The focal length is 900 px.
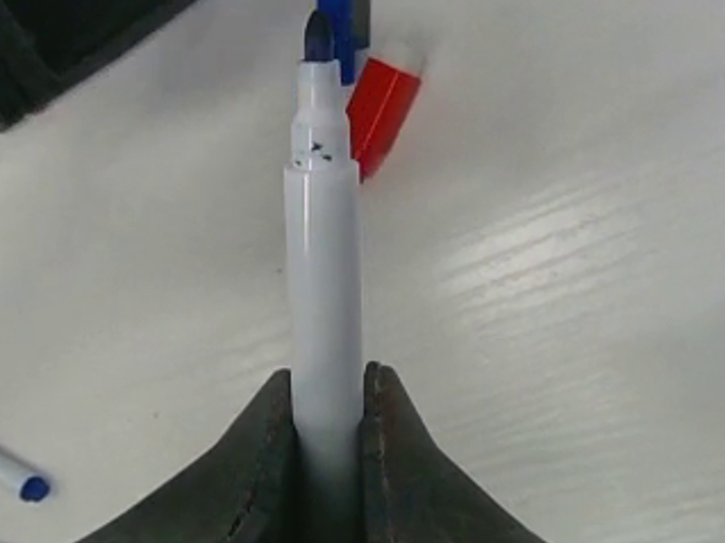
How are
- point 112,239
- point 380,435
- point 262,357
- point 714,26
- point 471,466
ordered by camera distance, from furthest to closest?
1. point 112,239
2. point 262,357
3. point 471,466
4. point 714,26
5. point 380,435

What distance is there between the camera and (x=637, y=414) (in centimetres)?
22.4

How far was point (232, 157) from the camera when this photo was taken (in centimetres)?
27.9

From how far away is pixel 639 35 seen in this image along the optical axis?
0.729 ft

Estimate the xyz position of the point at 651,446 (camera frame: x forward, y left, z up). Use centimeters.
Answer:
(22.3, -7.2, -4.4)

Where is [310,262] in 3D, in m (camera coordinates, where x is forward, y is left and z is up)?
(0.118, 0.007, 0.001)

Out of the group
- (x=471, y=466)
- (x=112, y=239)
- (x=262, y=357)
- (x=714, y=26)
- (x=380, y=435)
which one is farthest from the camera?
(x=112, y=239)

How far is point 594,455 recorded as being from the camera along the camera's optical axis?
0.23 metres

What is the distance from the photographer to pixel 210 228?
28.4 centimetres

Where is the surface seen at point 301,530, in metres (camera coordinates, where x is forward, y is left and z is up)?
(0.120, 0.008, -0.035)

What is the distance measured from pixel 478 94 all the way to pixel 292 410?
0.472 ft

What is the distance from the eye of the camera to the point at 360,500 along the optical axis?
12.1 centimetres

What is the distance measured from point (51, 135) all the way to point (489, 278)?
0.554 ft

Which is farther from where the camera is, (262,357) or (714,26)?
(262,357)

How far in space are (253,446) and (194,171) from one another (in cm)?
19.2

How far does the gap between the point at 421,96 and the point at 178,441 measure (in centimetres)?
13.6

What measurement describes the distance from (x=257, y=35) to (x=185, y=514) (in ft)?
0.69

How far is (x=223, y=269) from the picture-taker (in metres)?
0.28

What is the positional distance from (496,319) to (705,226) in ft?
0.19

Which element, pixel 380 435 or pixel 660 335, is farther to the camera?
pixel 660 335

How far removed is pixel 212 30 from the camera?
0.28 metres

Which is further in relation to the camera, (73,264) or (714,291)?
(73,264)

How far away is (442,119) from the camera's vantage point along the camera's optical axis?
247 millimetres
